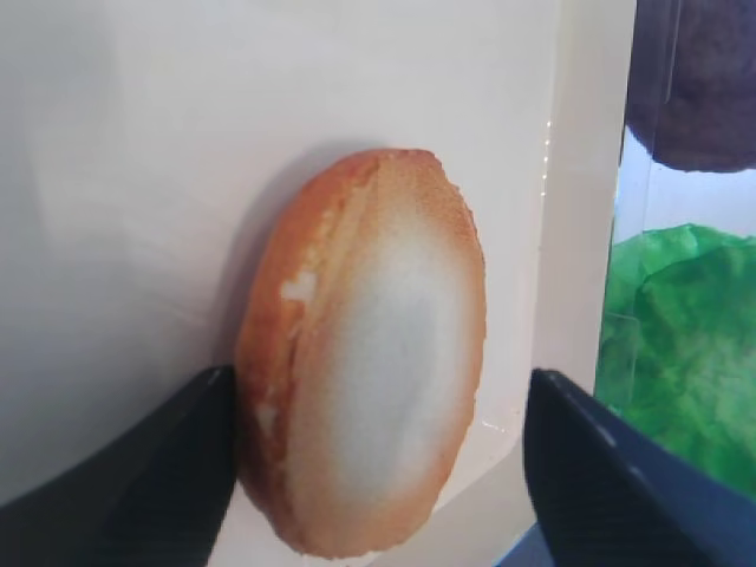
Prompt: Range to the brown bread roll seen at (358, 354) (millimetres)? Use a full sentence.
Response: The estimated depth of the brown bread roll seen at (358, 354) from the camera is 118 mm.

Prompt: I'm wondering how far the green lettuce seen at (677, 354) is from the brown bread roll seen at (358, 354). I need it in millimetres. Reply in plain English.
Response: Straight-line distance, the brown bread roll seen at (358, 354) to the green lettuce seen at (677, 354): 192 mm.

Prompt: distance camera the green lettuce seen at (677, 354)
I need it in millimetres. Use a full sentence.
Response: The distance from the camera to the green lettuce seen at (677, 354) is 254 mm.

